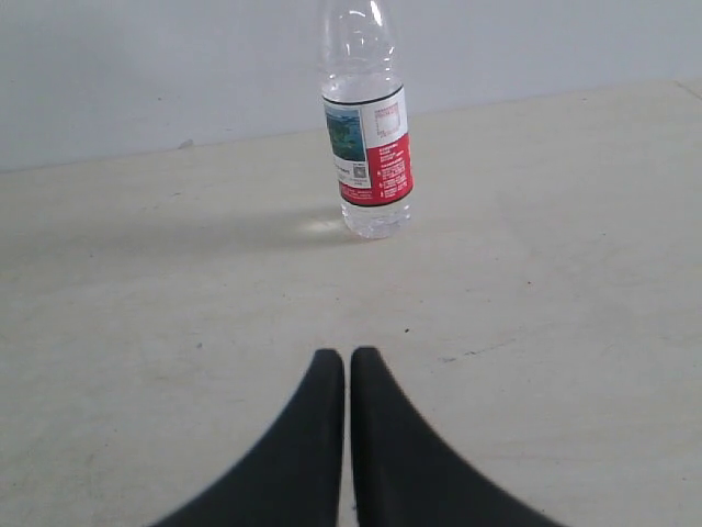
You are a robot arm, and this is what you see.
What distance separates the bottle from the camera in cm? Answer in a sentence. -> Seen from the camera, the bottle lies at a depth of 39.3 centimetres.
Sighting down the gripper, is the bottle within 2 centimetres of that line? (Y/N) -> N
